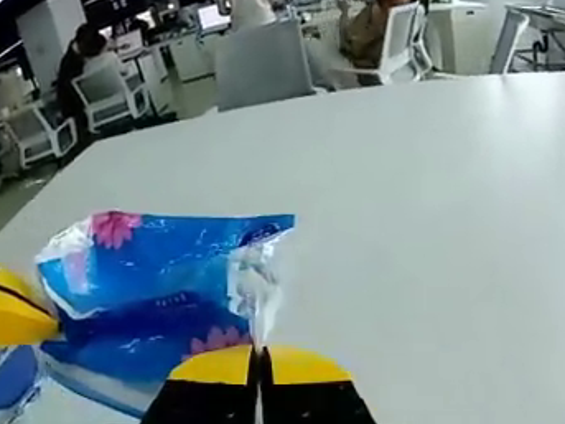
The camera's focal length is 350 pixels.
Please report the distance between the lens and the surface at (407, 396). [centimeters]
24.7 cm
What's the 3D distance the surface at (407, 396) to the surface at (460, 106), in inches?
25.2 in
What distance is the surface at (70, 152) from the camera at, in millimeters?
2789 mm
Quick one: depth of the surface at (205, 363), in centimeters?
9.5 cm
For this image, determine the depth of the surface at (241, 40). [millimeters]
1474 mm
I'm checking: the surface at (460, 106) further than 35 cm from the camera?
Yes
